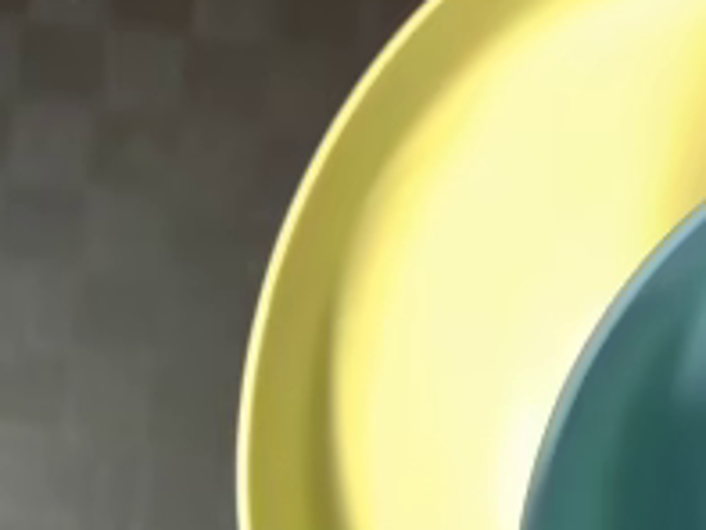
Find the depth of the round yellow plate at (424,277). Reply in plain English. Roughly 17.7 centimetres.
What is the depth value of the spot at pixel (184,453)? Reply in plain English. Roughly 18.1 centimetres.
need distance the spot at pixel (23,162) to the round yellow plate at (424,277)
Reply in plain English. 6.4 centimetres or so.
Note to self: check how much farther the spot at pixel (163,26) is from the camera than the spot at pixel (693,345). Reply in plain English. Just about 2.6 centimetres.
How far into the scene is the spot at pixel (374,1), counting from the camera? Reply in plain English. Estimated at 18.2 centimetres.
